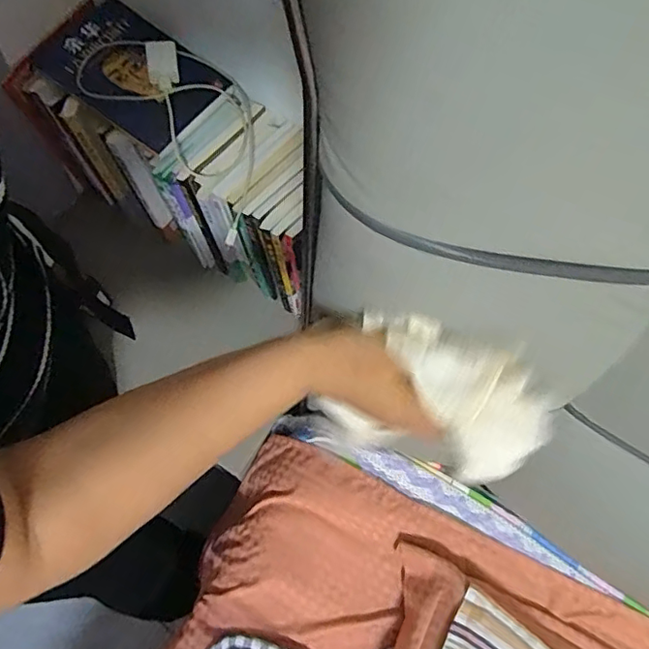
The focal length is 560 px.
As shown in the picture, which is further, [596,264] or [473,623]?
[473,623]

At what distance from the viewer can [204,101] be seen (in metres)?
0.791

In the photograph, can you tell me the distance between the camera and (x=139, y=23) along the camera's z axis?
32.26 inches

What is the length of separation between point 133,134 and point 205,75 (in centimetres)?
15.1

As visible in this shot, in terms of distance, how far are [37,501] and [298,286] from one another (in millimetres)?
547

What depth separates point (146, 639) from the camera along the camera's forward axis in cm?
136.7

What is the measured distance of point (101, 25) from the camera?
2.630 feet

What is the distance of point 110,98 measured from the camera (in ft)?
2.482

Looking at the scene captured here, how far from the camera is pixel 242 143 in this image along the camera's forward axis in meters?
0.771

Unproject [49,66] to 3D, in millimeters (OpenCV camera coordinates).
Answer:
(-385, -362, 775)

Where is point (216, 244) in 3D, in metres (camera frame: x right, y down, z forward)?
(-0.170, -0.126, 0.878)

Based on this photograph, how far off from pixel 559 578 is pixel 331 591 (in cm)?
28.5

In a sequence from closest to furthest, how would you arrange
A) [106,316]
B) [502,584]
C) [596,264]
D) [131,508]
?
[596,264] < [131,508] < [106,316] < [502,584]

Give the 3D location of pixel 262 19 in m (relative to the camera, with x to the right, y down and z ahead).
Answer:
(-0.072, -0.358, 0.653)

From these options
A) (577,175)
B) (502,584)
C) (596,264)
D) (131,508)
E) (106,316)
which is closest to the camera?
(577,175)

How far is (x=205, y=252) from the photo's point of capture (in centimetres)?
92.1

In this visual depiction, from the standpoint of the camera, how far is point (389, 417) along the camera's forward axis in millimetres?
395

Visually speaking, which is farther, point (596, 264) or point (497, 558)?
point (497, 558)

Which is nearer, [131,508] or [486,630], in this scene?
[131,508]

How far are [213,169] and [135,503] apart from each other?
1.699ft

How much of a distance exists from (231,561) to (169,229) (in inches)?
21.77

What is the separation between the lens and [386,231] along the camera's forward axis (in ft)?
0.997

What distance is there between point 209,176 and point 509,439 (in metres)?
0.534
